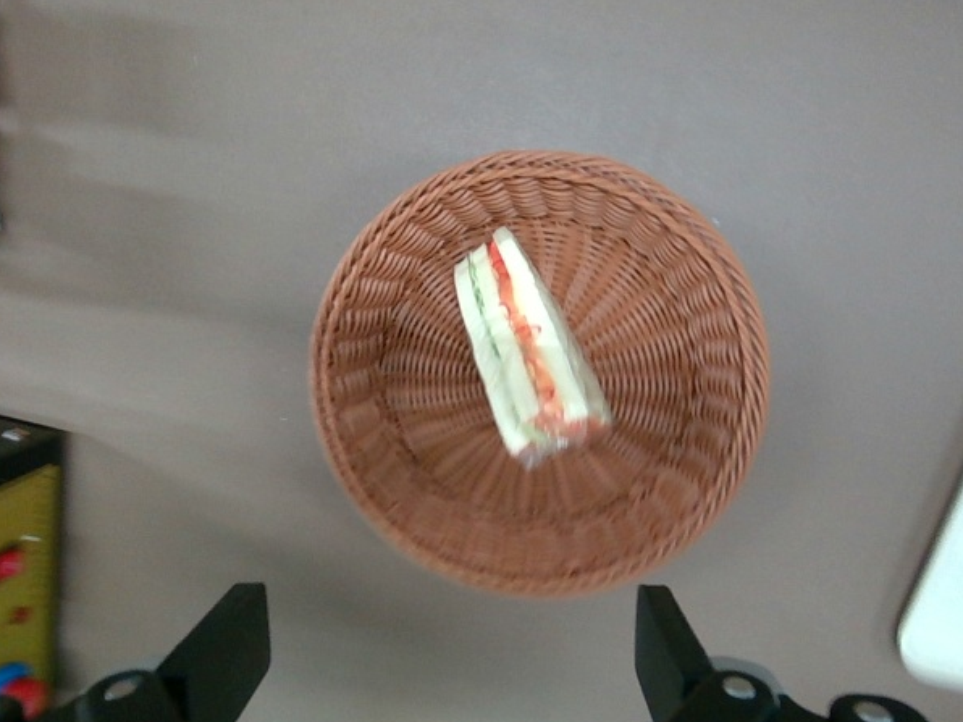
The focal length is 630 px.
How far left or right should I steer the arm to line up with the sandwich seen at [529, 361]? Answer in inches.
right 1.1 in
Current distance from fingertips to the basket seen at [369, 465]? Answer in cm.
29.0 cm
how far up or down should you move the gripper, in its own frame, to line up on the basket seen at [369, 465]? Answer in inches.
down 1.8 in
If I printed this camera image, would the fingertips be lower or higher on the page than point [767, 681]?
higher
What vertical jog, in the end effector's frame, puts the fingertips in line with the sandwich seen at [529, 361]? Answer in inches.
up 1.5 in
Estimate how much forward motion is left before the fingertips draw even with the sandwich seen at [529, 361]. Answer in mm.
190 mm
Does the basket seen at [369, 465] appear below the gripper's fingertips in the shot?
no
